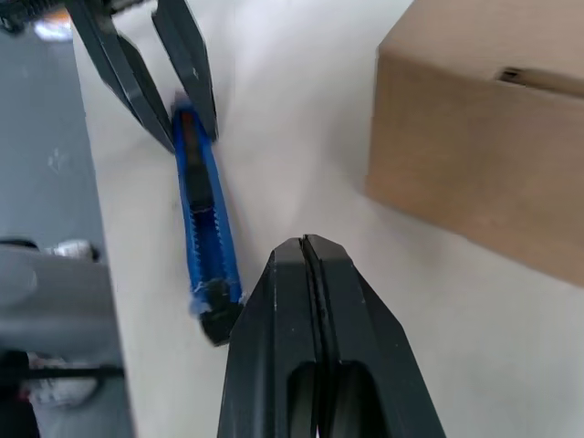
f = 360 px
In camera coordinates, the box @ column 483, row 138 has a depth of 9.1 centimetres.
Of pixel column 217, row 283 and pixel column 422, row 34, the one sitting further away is pixel column 217, row 283.
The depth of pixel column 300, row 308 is 6.4 centimetres.
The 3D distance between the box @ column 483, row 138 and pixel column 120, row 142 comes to 16.1 centimetres.
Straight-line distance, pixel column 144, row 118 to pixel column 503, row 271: 14.9 centimetres.
